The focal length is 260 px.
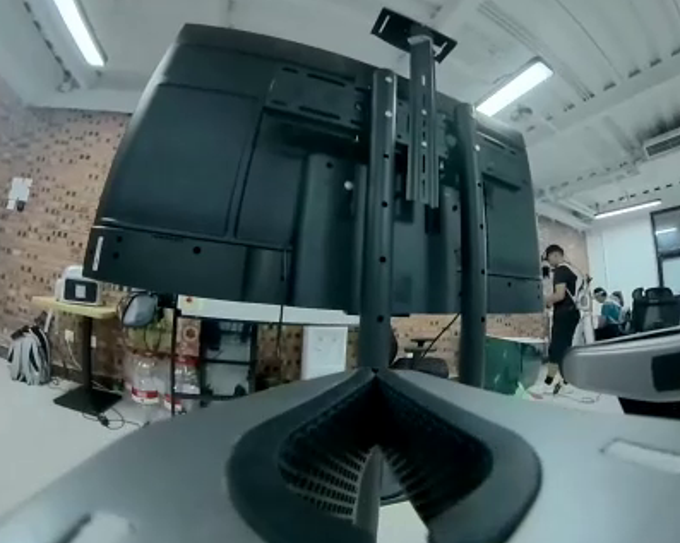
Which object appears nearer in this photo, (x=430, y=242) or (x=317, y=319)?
(x=430, y=242)

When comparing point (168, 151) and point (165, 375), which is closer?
point (168, 151)

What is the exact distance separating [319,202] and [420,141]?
24.9cm

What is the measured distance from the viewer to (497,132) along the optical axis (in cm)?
70.0

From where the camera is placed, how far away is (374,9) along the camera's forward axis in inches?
47.86

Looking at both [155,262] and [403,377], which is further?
[155,262]

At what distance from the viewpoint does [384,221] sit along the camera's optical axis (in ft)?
1.266

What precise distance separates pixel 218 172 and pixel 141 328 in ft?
5.298

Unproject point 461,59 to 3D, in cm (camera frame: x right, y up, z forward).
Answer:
(91.8, 165.1, 148.3)

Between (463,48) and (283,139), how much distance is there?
1.944 metres

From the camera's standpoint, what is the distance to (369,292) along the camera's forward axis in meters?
0.380

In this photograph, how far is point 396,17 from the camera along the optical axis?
51.5cm

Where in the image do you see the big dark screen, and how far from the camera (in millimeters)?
(254, 184), 465 millimeters

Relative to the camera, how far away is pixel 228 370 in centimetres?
174.4

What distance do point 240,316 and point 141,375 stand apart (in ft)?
3.034

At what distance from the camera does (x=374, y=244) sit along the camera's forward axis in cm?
38.4

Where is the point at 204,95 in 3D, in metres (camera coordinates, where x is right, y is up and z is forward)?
(-0.298, 0.365, 0.450)

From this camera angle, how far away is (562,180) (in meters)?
2.834
